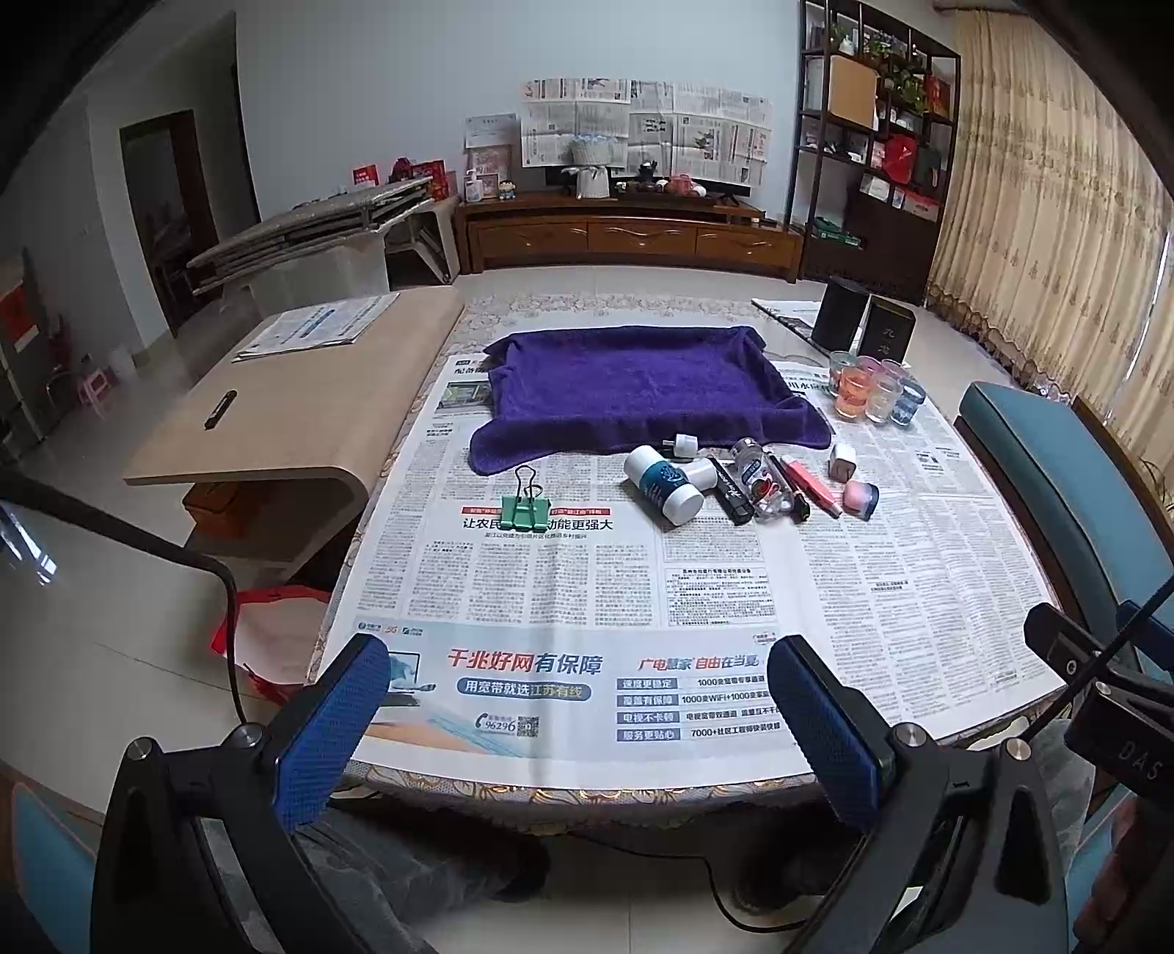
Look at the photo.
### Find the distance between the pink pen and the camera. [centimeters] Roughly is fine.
39 cm

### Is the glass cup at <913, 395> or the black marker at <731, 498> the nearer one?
the black marker

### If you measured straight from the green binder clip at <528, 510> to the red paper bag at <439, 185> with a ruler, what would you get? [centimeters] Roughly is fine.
228 cm

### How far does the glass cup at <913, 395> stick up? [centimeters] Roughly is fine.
5 cm

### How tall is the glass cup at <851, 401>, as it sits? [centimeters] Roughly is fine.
5 cm

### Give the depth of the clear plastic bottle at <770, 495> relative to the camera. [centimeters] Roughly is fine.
38 cm

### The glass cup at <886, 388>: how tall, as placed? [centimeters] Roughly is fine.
5 cm

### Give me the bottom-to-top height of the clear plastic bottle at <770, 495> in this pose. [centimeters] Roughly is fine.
3 cm

